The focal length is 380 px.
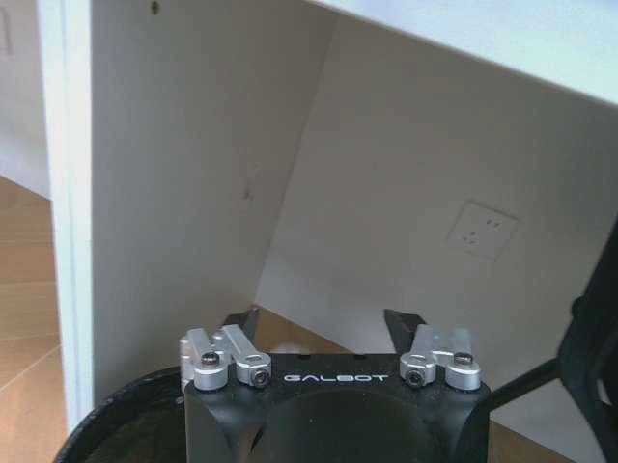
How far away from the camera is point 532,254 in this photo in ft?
1.945

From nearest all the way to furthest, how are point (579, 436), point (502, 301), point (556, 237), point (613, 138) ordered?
point (613, 138), point (556, 237), point (502, 301), point (579, 436)

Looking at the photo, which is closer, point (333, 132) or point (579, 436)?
point (333, 132)

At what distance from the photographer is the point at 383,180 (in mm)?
614

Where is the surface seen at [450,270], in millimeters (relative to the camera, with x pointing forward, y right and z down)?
(640, 248, 63)

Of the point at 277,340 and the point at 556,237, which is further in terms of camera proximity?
the point at 277,340

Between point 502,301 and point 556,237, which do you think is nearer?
point 556,237

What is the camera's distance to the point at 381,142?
1.947ft

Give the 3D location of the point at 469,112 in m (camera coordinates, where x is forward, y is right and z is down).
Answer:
(0.540, 0.238, -0.174)

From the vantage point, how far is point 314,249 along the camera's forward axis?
0.710 meters

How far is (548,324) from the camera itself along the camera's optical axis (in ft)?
2.074

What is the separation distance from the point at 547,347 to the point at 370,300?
0.314 metres

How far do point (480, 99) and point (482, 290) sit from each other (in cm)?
31.1

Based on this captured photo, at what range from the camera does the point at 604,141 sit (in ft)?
1.676

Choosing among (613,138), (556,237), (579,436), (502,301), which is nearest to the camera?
(613,138)

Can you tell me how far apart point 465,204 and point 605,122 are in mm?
204

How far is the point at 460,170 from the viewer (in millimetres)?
571

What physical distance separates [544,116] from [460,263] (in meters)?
0.252

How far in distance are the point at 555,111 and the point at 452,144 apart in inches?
5.40

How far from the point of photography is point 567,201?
21.70 inches

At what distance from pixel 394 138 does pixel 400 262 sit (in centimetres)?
21.6

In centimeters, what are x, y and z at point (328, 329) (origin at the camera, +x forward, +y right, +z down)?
(76.9, 5.0, 19.6)

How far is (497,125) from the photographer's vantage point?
53.7 cm
